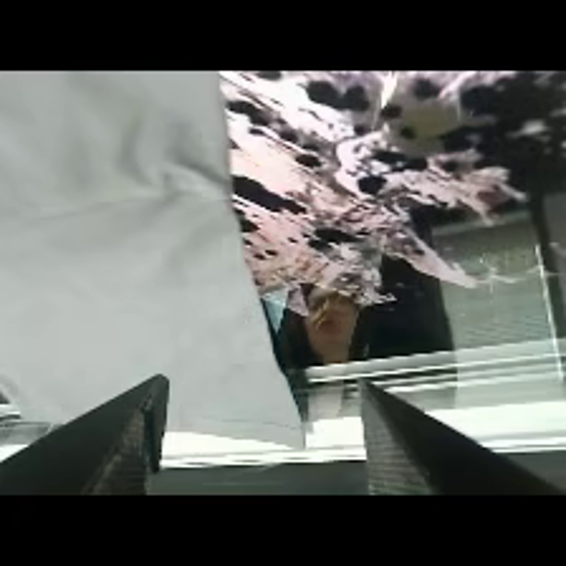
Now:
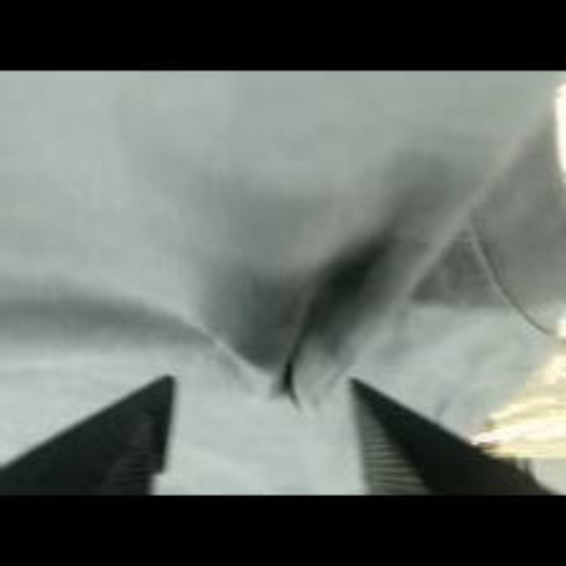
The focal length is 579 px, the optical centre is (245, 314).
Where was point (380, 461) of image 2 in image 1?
on the gripper
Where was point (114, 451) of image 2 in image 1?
on the gripper
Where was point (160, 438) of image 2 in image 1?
on the gripper
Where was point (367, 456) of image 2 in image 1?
on the gripper
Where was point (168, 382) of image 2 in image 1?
on the gripper
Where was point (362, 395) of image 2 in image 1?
on the gripper
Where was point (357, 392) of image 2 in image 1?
on the gripper
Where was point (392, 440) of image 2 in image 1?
on the gripper
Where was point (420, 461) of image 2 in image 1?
on the gripper
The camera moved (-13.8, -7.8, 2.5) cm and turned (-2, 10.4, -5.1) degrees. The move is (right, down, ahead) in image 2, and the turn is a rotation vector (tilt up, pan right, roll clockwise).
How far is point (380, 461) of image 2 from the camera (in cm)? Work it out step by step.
In image 1: it moves with the camera, so can't triangulate
Depth by eye ≈ 13.7 cm
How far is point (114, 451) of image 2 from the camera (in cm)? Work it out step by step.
In image 1: it moves with the camera, so can't triangulate
Depth by eye ≈ 12.2 cm
